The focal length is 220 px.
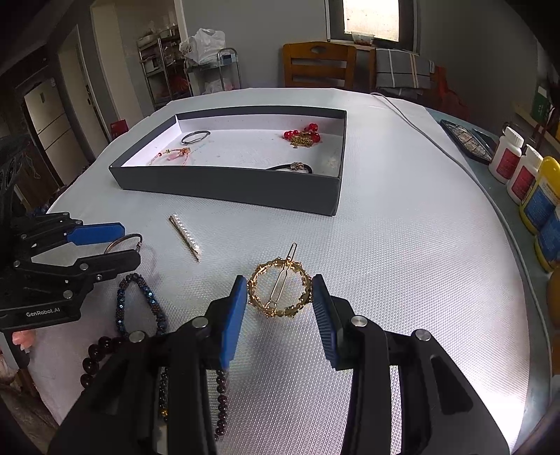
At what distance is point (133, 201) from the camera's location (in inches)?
9.07

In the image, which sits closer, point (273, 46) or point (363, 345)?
point (363, 345)

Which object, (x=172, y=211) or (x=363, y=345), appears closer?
(x=363, y=345)

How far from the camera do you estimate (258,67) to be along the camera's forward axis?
1.053 m

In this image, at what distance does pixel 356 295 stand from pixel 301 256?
5.1 cm

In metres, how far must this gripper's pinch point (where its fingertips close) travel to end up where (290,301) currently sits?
0.016

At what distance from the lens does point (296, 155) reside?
249mm

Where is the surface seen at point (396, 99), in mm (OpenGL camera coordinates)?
(320, 350, -435)

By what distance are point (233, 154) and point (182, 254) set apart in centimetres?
15.4

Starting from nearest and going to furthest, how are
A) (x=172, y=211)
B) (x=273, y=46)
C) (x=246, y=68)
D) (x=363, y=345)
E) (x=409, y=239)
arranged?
1. (x=363, y=345)
2. (x=409, y=239)
3. (x=172, y=211)
4. (x=273, y=46)
5. (x=246, y=68)

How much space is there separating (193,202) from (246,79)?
1306 mm

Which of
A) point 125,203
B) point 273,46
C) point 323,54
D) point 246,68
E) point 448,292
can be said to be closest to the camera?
point 448,292

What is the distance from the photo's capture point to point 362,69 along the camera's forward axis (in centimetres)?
84.0

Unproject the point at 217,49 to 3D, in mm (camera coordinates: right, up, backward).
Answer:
(-333, 1001, -850)

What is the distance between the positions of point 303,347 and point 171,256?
13.0 cm

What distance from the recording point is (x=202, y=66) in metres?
0.922

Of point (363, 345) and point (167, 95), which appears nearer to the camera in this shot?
point (363, 345)

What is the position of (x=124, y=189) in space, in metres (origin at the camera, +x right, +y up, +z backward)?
(-0.224, 0.059, -0.252)

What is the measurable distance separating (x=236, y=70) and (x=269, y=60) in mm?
211

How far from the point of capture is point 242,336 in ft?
0.407

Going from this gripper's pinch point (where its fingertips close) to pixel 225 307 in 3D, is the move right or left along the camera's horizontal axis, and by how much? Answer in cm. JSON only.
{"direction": "left", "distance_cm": 2.3}

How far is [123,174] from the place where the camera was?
0.223 meters

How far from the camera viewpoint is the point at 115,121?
1.650 m

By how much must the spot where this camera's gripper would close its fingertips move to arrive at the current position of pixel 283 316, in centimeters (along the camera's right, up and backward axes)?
(0.3, -2.0, -0.2)

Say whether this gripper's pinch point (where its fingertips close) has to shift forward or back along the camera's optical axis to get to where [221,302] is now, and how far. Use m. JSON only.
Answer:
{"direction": "back", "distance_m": 0.040}

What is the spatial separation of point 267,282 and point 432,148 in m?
0.327

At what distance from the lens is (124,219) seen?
210 millimetres
